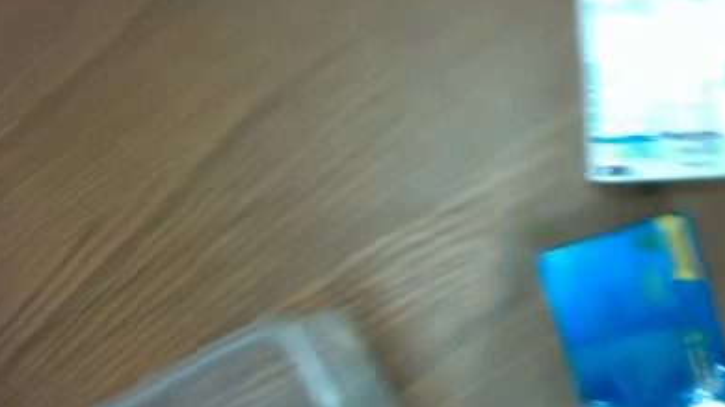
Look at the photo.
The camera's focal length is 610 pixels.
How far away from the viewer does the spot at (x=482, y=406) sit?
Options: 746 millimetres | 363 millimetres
363 millimetres
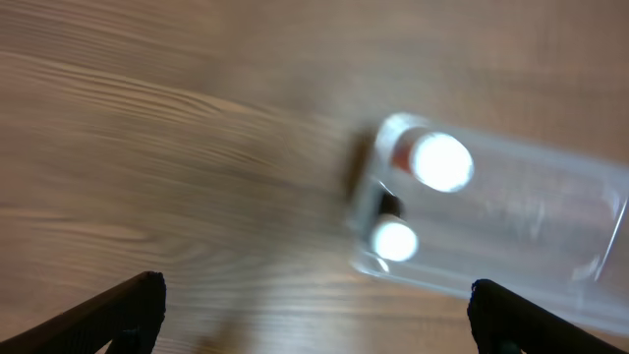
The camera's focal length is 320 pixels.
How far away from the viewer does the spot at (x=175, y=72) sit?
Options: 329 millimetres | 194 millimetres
329 millimetres
